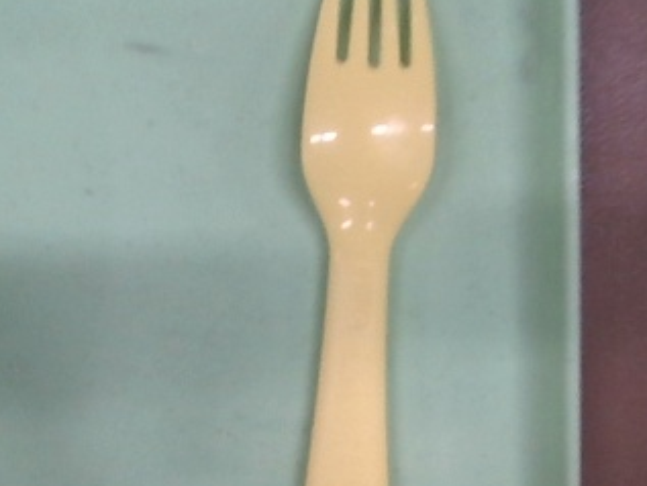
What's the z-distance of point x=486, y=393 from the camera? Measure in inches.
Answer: Close to 6.4 inches.
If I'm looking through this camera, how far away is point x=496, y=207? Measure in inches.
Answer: Its depth is about 6.3 inches.
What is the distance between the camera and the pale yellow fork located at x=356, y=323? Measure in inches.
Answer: 6.3 inches.
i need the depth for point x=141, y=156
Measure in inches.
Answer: About 6.3 inches.
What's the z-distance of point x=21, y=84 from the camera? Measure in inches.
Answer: Roughly 6.2 inches from the viewpoint.
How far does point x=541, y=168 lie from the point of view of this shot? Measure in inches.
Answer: 6.2 inches from the camera.
